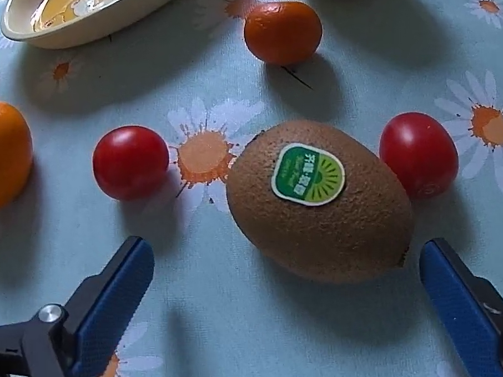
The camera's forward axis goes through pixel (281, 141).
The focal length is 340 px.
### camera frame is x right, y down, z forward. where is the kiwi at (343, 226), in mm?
(17, 22, 93)

